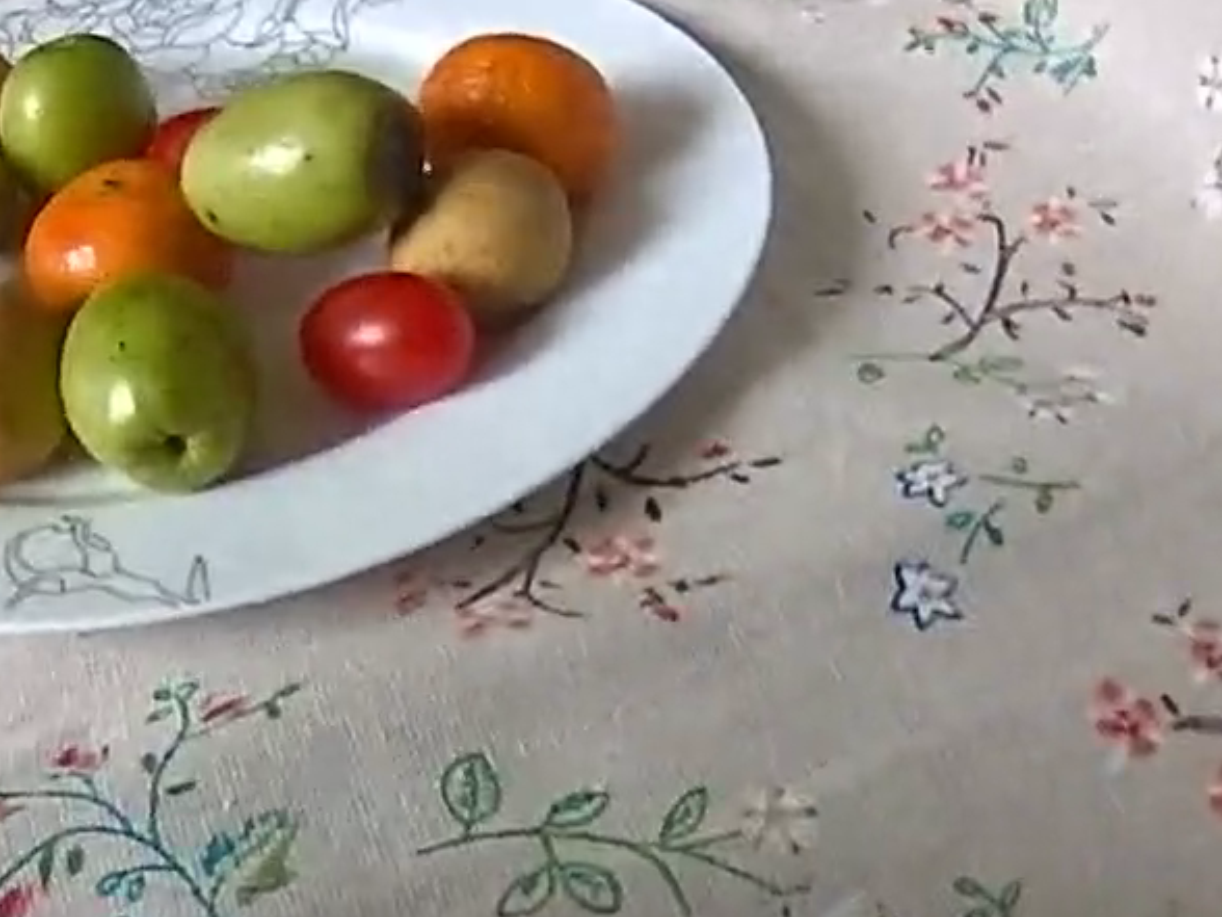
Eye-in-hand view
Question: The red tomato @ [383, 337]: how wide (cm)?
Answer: 2.5 cm.

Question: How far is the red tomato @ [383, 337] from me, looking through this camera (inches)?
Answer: 8.6 in.

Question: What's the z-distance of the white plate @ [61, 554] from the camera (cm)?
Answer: 20.4 cm.

